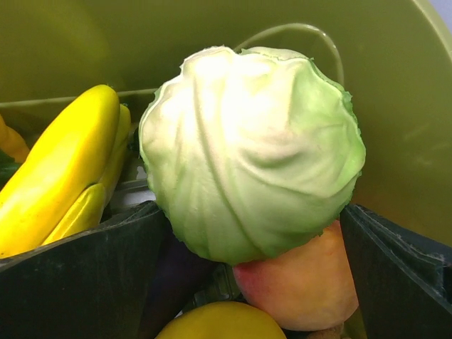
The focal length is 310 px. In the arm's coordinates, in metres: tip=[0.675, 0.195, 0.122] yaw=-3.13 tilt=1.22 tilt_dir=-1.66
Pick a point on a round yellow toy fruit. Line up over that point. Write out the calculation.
Round yellow toy fruit: pixel (224, 320)
Where the gripper would land: (251, 207)
Gap right in the picture ~ -0.010 m
Gap up in the picture ~ -0.052 m
Picture right, in the arm's axes = (cos(yaw), sin(yaw)) = (cos(-3.13), sin(-3.13)) = (-1.000, -0.012)
Picture up, in the arm's axes = (-sin(yaw), cos(yaw)) = (0.012, -1.000)
Move = gap right * picture right + gap up * picture up = -0.010 * (-1.000, -0.012) + (-0.052) * (0.012, -1.000) = (0.009, 0.052) m
New position = tip + move = (0.675, 0.195) + (0.009, 0.052) = (0.684, 0.247) m
Distance to move = sqrt(0.009**2 + 0.052**2) = 0.053 m
Lined up before moving (within 0.02 m)? 0.053 >= 0.02, so no
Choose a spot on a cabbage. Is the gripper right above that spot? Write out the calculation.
Cabbage: pixel (253, 151)
Where the gripper would land: (251, 207)
Gap right in the picture ~ -0.014 m
Gap up in the picture ~ 0.006 m
Picture right, in the arm's axes = (cos(yaw), sin(yaw)) = (cos(-3.13), sin(-3.13)) = (-1.000, -0.012)
Picture up, in the arm's axes = (-sin(yaw), cos(yaw)) = (0.012, -1.000)
Move = gap right * picture right + gap up * picture up = -0.014 * (-1.000, -0.012) + 0.006 * (0.012, -1.000) = (0.014, -0.006) m
New position = tip + move = (0.675, 0.195) + (0.014, -0.006) = (0.689, 0.189) m
Distance to move = sqrt(0.014**2 + (-0.006)**2) = 0.015 m
Lined up (within 0.02 m)? 0.015 < 0.02, so yes
